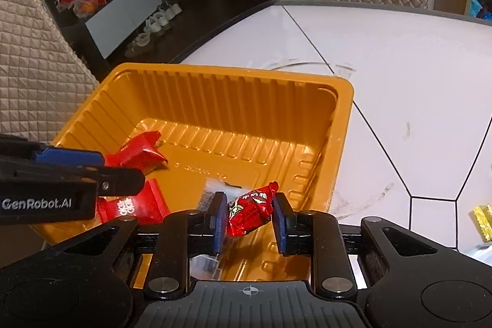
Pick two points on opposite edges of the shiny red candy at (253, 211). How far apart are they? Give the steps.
Actual span ~ 1.8 cm
Opposite edges: (245, 194), (261, 226)
Span in the image = sqrt((261 - 245)**2 + (226 - 194)**2) = 36 px
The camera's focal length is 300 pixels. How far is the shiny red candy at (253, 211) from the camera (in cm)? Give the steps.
Distance = focal length * actual span / span in the image = 300 * 1.8 / 36 = 15.0 cm
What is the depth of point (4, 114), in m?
0.582
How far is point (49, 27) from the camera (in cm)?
64.9
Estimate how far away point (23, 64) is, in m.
0.610
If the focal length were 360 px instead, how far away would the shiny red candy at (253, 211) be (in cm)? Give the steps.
Distance = focal length * actual span / span in the image = 360 * 1.8 / 36 = 18.0 cm
